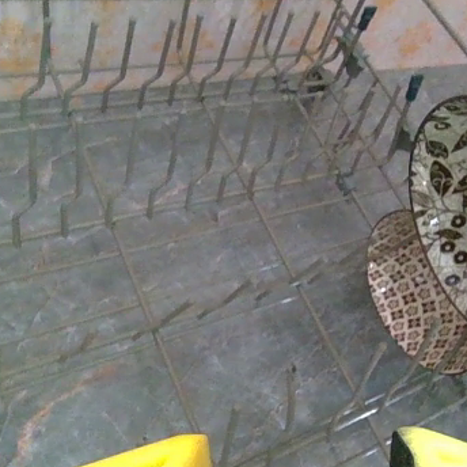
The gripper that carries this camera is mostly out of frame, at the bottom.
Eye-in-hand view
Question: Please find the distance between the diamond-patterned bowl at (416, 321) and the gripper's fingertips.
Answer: around 0.314 meters

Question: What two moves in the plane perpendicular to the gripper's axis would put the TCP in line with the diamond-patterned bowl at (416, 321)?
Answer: right by 0.085 meters, down by 0.140 meters

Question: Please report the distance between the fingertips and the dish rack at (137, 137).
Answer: around 0.412 meters

